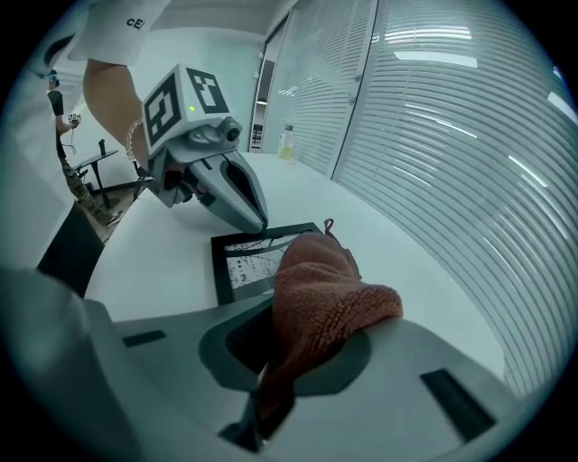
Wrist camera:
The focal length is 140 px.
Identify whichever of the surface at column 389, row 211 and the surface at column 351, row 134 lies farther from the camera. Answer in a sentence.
Comparing how far the surface at column 389, row 211 and the surface at column 351, row 134 are from the camera, the farther is the surface at column 351, row 134.

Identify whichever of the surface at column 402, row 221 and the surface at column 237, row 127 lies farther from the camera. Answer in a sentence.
Comparing how far the surface at column 402, row 221 and the surface at column 237, row 127 are from the camera, the farther is the surface at column 402, row 221.

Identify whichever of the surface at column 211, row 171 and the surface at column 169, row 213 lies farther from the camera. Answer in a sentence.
Comparing how far the surface at column 211, row 171 and the surface at column 169, row 213 are from the camera, the farther is the surface at column 169, row 213.

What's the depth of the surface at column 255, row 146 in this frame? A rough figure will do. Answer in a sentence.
The z-distance from the camera to the surface at column 255, row 146 is 216 cm.

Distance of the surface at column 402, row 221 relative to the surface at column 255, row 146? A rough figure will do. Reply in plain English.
Straight-line distance, the surface at column 255, row 146 to the surface at column 402, row 221: 252 cm.

